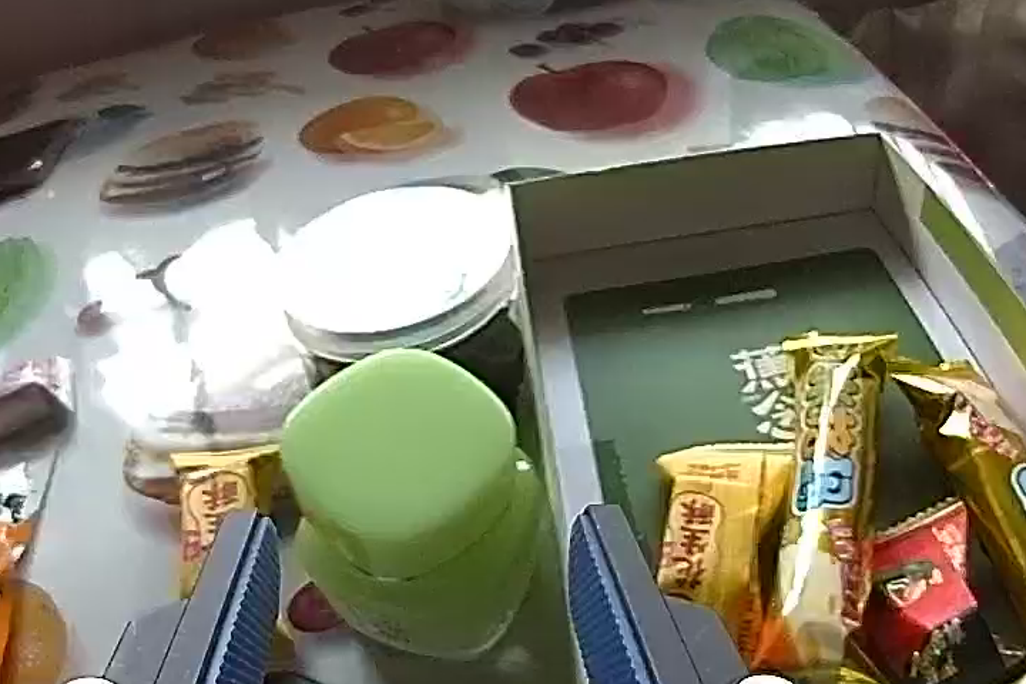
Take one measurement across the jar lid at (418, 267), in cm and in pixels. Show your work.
Physical size ≈ 6.7 cm
Endpoints: (282, 287), (515, 253)
Apparent size = √((515 - 282)² + (287 - 253)²) = 235 px
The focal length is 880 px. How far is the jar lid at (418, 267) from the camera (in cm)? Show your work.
Distance = focal length × physical size / apparent size = 880 × 6.7 / 235 = 25.1 cm
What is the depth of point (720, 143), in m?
0.375
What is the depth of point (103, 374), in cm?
33.4
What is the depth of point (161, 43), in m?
0.649
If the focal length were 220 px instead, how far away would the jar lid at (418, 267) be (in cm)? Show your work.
Distance = focal length × physical size / apparent size = 220 × 6.7 / 235 = 6.3 cm
